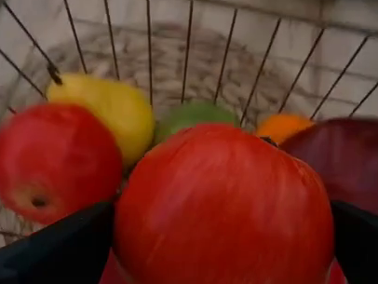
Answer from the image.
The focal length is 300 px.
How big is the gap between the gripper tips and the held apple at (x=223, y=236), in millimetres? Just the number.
31
